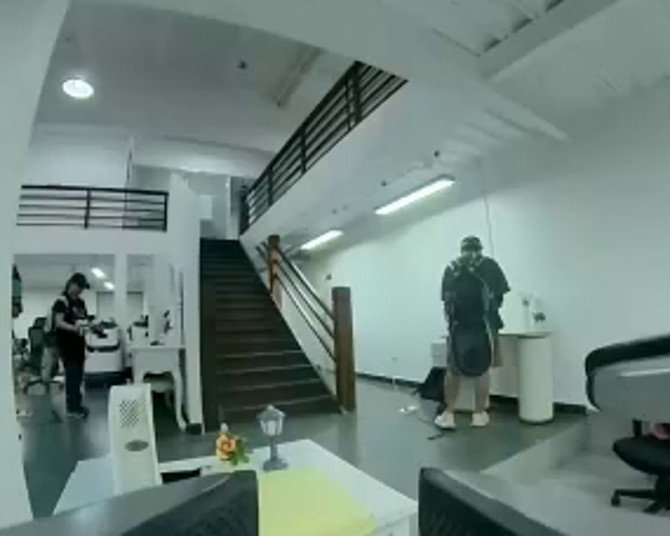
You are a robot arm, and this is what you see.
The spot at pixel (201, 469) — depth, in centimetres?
92.9
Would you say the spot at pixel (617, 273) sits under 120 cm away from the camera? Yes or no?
no
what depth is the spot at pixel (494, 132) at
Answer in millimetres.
3108
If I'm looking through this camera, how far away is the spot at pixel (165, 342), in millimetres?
2990
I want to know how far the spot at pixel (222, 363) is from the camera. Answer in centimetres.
364.4
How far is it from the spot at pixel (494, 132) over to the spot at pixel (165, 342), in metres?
3.605
